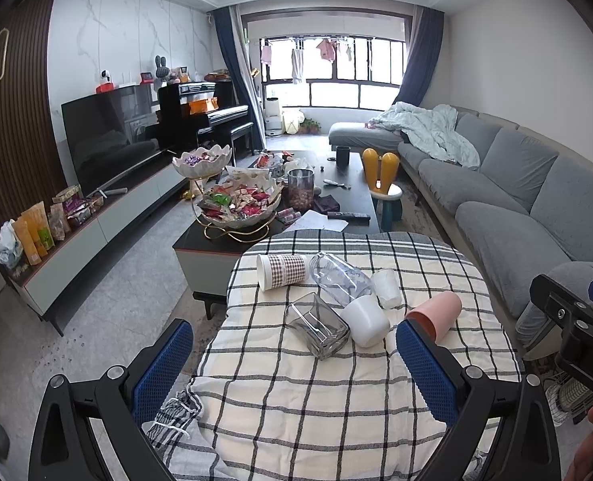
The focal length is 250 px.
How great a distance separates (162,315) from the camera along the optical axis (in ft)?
3.303

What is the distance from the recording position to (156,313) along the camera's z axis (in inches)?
39.70

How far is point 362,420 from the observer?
26.2 cm

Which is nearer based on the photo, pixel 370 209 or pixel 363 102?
pixel 370 209

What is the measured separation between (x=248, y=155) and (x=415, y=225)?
94.29 inches

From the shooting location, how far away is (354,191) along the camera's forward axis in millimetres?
1091

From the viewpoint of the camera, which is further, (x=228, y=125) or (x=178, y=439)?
(x=228, y=125)

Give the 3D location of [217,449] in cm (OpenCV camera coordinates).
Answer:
(-10.5, 27.7, 22.5)

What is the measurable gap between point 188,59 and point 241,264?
10.002 ft

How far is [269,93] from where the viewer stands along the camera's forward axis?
412.6cm

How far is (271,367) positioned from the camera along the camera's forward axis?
340 mm

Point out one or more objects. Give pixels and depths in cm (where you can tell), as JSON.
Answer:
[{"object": "square clear glass", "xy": [317, 331]}, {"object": "clear bottle-like tumbler", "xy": [339, 279]}, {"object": "TV cabinet", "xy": [77, 235]}, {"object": "dark coffee table", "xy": [349, 203], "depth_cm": 98.1}, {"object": "small clear plastic cup", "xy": [386, 287]}, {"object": "checked tablecloth", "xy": [317, 399], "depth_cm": 29.5}]

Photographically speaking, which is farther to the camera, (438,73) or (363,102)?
(363,102)

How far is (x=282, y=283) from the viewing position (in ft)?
1.496

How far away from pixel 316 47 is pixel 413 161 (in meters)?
2.761

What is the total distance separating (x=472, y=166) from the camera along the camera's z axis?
1.544m

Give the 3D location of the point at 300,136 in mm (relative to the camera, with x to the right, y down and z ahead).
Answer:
(70, -1871, 4157)

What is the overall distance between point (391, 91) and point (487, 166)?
10.726ft
